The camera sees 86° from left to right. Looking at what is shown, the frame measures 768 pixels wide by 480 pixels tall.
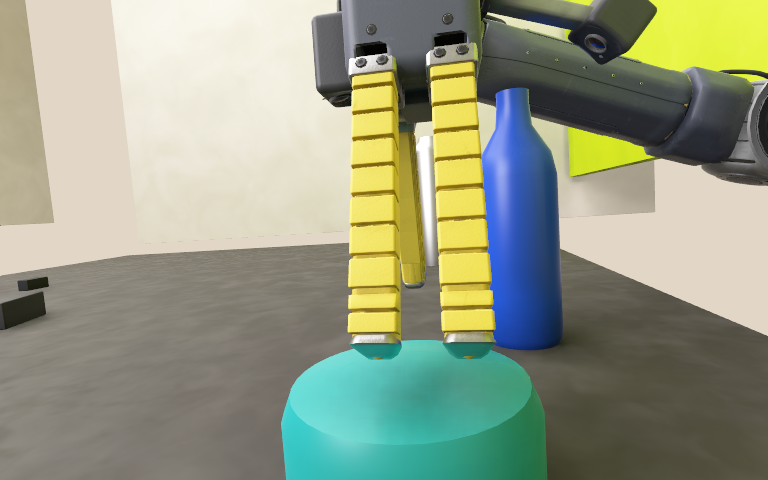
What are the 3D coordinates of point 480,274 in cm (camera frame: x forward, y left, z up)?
(12.8, -3.0, -1.1)

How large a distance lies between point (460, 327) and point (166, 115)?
324.5cm

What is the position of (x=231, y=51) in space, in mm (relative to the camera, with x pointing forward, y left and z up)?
(2728, 1012, 1251)

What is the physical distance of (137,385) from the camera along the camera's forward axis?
0.337 meters

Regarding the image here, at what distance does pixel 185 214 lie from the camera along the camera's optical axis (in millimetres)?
2887

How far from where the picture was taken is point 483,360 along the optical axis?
0.173 meters

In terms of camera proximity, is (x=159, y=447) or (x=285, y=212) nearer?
(x=159, y=447)

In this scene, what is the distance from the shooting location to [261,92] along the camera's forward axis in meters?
2.718

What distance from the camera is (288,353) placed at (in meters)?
0.389

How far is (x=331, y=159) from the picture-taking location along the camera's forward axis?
267.8 cm

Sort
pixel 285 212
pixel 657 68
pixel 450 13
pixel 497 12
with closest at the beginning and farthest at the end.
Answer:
pixel 450 13
pixel 497 12
pixel 657 68
pixel 285 212

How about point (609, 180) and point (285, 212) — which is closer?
point (609, 180)

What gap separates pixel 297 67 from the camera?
2663mm

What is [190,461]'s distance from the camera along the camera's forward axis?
0.737 ft

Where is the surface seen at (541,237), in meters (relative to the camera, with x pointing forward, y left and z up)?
(0.345, -0.132, 0.002)

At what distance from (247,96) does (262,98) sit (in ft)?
0.353

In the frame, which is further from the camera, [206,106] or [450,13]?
[206,106]

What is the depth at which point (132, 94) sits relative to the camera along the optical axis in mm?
2875

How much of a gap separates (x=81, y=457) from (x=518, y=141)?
37.2cm

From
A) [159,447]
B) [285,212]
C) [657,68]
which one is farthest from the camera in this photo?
[285,212]

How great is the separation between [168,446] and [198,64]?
10.052ft

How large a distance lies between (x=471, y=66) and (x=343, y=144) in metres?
2.583
